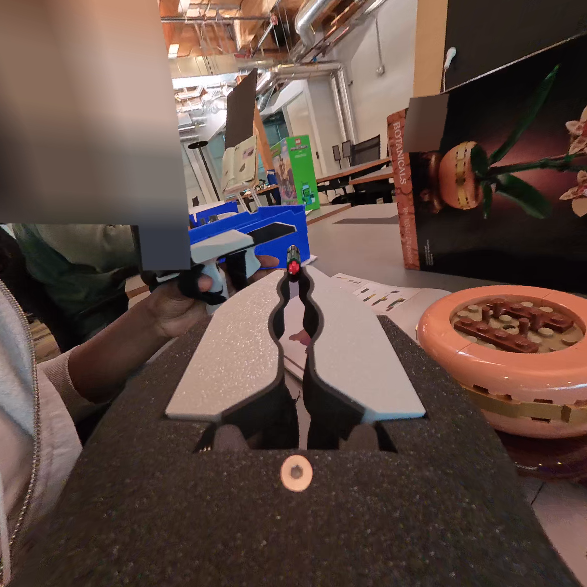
How far into the scene is the orange pot located at 513,361, counting from the camera, in m? Answer: Approximately 0.100 metres.
How far into the scene is the tabletop located at 358,247, counting from the camera, in m? Answer: Approximately 0.512 metres.
How far into the scene is the surface at 468,302, counting from the camera, in m? Answer: Approximately 0.143 metres.
